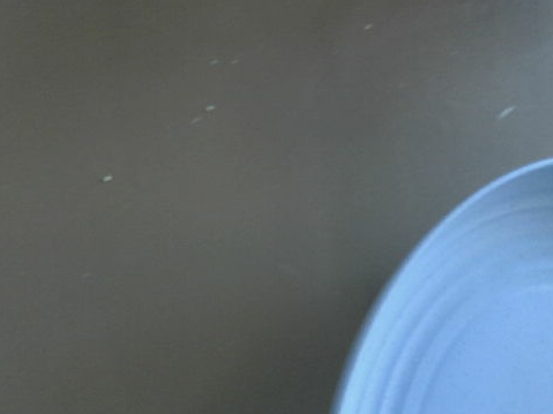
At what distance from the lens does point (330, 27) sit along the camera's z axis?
0.761 feet

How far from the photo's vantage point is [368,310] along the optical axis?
21.7 cm

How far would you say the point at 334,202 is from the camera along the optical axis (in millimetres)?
224

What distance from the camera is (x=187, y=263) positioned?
0.211 meters

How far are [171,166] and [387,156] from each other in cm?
9.0

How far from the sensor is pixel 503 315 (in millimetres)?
195

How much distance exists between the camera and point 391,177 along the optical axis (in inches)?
9.02

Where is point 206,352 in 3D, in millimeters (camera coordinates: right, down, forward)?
(-28, 57, 208)

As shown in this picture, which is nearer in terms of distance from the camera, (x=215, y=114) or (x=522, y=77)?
(x=215, y=114)

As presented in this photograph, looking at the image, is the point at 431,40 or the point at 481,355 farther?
the point at 431,40

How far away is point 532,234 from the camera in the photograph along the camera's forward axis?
0.196 meters

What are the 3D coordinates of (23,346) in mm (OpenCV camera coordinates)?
(-94, 52, 199)

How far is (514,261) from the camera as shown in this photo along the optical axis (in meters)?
0.196

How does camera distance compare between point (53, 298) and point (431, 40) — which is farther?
point (431, 40)

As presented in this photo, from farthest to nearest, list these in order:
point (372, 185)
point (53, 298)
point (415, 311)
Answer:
point (372, 185) → point (53, 298) → point (415, 311)

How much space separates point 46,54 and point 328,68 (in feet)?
0.369

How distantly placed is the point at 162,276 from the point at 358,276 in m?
0.080

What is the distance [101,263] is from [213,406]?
0.070 m

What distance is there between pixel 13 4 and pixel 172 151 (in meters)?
0.083

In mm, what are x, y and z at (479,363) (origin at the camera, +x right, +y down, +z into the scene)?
(73, 57, 190)

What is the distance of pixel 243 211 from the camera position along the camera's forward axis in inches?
8.56

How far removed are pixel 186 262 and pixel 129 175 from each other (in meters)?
0.041

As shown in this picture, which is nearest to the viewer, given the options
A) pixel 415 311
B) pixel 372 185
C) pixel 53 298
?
pixel 415 311
